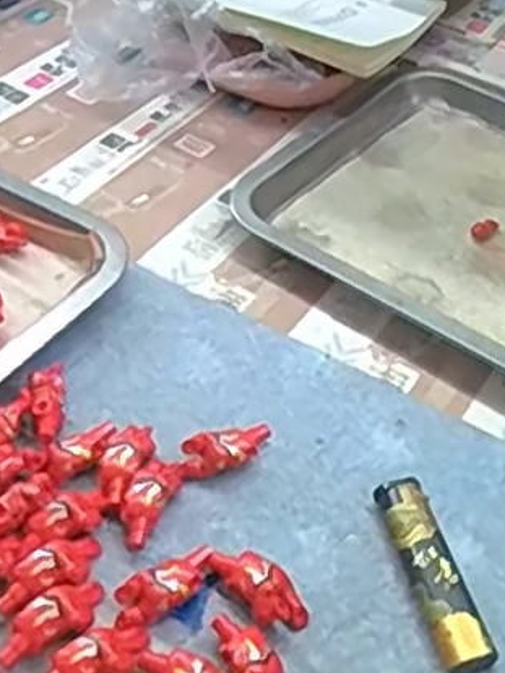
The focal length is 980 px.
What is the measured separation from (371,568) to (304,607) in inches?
1.29

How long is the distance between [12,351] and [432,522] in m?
0.204

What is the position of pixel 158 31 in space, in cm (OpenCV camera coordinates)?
(-5.8, -18.5, 58.1)

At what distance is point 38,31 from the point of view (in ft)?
2.291

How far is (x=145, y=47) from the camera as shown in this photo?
58.6 centimetres

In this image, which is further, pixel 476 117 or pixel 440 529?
pixel 476 117

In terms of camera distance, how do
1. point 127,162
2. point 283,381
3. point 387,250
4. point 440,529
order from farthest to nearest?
point 127,162, point 387,250, point 283,381, point 440,529

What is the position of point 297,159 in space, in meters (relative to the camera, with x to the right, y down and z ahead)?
(0.027, -0.105, 0.576)

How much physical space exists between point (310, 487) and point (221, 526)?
42 mm

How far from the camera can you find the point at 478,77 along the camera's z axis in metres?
0.649

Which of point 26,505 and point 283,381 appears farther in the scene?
point 283,381

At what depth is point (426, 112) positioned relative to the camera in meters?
0.620

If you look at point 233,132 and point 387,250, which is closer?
point 387,250

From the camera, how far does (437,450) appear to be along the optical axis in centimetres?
44.7

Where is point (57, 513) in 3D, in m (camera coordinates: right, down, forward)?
(-0.077, 0.069, 0.417)

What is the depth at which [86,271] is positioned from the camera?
50.9cm

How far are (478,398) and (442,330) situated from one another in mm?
36

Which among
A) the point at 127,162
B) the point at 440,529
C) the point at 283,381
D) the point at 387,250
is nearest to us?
the point at 440,529

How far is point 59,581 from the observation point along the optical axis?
15.62 inches

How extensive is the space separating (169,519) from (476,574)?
127mm

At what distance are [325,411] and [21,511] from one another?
0.452 feet

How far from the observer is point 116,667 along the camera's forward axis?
14.73 inches

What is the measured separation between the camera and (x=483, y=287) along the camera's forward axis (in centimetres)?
51.6
